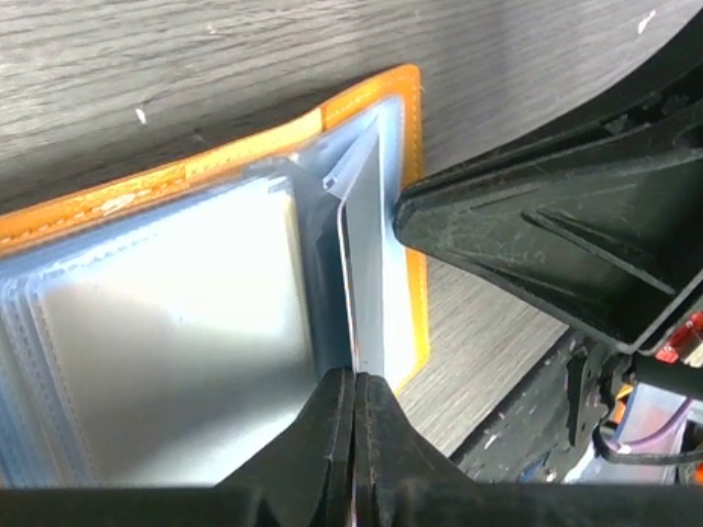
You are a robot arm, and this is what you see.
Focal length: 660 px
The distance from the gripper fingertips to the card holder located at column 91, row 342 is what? Roughly 5.8 cm.
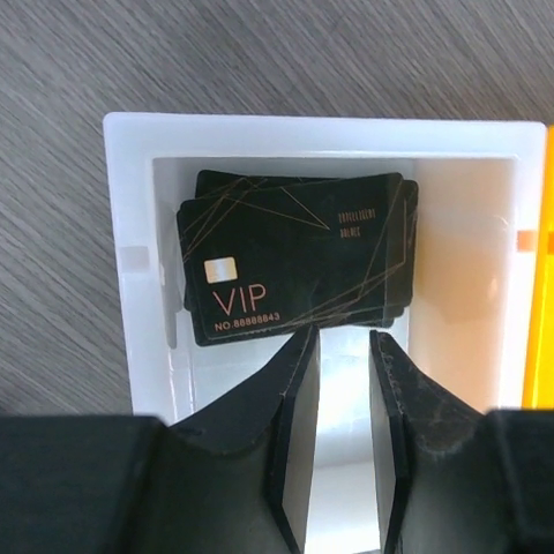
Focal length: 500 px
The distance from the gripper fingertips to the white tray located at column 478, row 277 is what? Roughly 5.5 cm.
